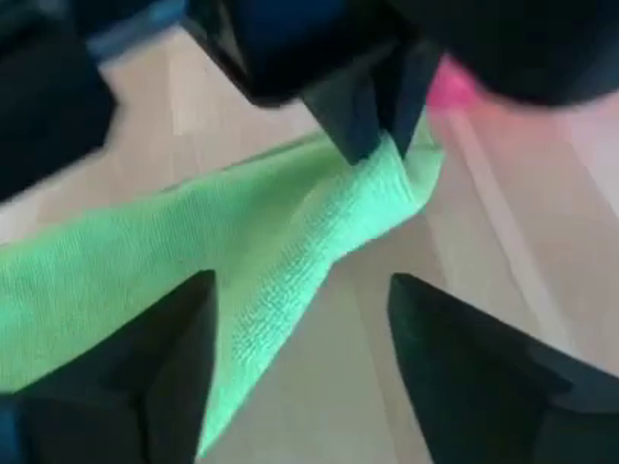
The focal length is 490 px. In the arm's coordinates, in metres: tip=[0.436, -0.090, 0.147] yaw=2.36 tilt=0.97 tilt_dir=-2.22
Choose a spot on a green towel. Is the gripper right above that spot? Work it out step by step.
Green towel: pixel (263, 221)
Where the gripper would land: (335, 434)
Gap right in the image ≈ -0.031 m
Gap up in the image ≈ 0.118 m
Image right, in the arm's axes = (cos(yaw), sin(yaw)) = (cos(2.36), sin(2.36)) = (-0.710, 0.704)
Image up, in the arm's axes = (-sin(yaw), cos(yaw)) = (-0.704, -0.710)
Move = gap right * image right + gap up * image up = -0.031 * (-0.710, 0.704) + 0.118 * (-0.704, -0.710) = (-0.061, -0.106) m
Target = tip + move = (0.436, -0.090) + (-0.061, -0.106) = (0.375, -0.196) m
Distance to move = sqrt((-0.061)^2 + (-0.106)^2) = 0.122 m
Lined up (within 0.02 m)? 0.122 >= 0.02, so no
